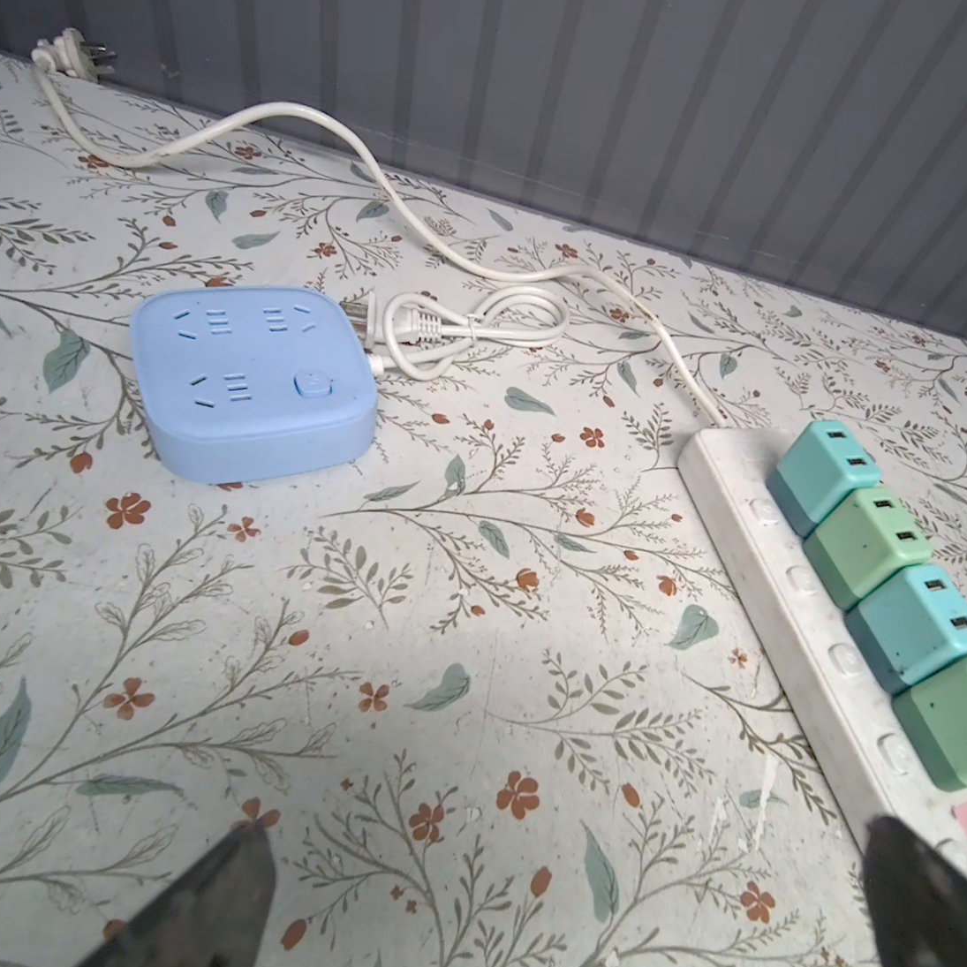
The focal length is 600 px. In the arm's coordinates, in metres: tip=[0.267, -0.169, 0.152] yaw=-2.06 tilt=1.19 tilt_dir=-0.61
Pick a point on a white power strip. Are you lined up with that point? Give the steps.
White power strip: at (875, 773)
Where the gripper would land, going straight down: (434, 961)
Offset right in the image ~ 0.177 m
Offset up in the image ~ 0.064 m
Image right, in the arm's axes = (cos(yaw), sin(yaw)) = (cos(-2.06), sin(-2.06)) = (-0.470, -0.883)
Image up, in the arm's axes = (-sin(yaw), cos(yaw)) = (0.883, -0.470)
Move = offset right * image right + offset up * image up = 0.177 * (-0.470, -0.883) + 0.064 * (0.883, -0.470) = (-0.027, -0.186) m
Target = tip + move = (0.267, -0.169) + (-0.027, -0.186) = (0.240, -0.355) m
Length of the move = sqrt((-0.027)**2 + (-0.186)**2) = 0.188 m
Lined up (within 0.02 m)? 0.188 >= 0.02, so no
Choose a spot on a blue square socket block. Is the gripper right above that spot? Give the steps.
Blue square socket block: at (916, 626)
Where the gripper would land, going straight down: (434, 961)
Offset right in the image ~ 0.189 m
Offset up in the image ~ 0.113 m
Image right, in the arm's axes = (cos(yaw), sin(yaw)) = (cos(-2.06), sin(-2.06)) = (-0.470, -0.883)
Image up, in the arm's axes = (-sin(yaw), cos(yaw)) = (0.883, -0.470)
Move = offset right * image right + offset up * image up = 0.189 * (-0.470, -0.883) + 0.113 * (0.883, -0.470) = (0.011, -0.220) m
Target = tip + move = (0.267, -0.169) + (0.011, -0.220) = (0.278, -0.389) m
Length of the move = sqrt(0.011**2 + (-0.220)**2) = 0.220 m
Lined up (within 0.02 m)? 0.220 >= 0.02, so no
